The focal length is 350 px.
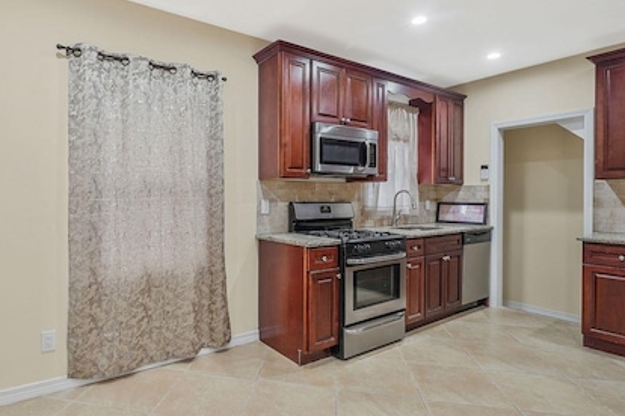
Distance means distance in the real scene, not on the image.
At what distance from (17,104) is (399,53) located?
10.6ft

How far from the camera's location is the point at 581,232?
4.26 metres

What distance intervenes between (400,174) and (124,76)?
320 centimetres

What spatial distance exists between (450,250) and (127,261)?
3.20 meters

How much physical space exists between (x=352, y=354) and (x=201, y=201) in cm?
169

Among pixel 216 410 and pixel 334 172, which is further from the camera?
pixel 334 172

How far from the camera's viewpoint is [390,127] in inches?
169

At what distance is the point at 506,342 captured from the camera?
11.5 feet

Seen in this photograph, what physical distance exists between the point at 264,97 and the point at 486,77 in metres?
2.87

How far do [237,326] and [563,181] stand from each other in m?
3.82

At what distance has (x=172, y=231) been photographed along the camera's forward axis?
8.11 feet

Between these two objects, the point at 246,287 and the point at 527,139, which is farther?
the point at 527,139

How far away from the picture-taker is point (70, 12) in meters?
2.02

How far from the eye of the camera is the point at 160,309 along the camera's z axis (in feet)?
7.97

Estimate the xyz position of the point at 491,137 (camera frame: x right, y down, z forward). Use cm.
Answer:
(197, -83, 456)

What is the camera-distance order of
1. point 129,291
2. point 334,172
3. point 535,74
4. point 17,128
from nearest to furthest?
point 17,128 → point 129,291 → point 334,172 → point 535,74

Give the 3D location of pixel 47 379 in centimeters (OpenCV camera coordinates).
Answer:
(-169, 109, 199)

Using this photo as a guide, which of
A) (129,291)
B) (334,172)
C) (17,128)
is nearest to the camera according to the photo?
(17,128)

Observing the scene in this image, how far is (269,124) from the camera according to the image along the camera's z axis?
2984 mm

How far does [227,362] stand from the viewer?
2670mm

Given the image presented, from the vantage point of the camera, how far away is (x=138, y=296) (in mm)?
2296

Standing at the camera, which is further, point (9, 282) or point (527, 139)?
point (527, 139)

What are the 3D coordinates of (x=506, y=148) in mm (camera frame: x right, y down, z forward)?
(2235, -736, 4814)
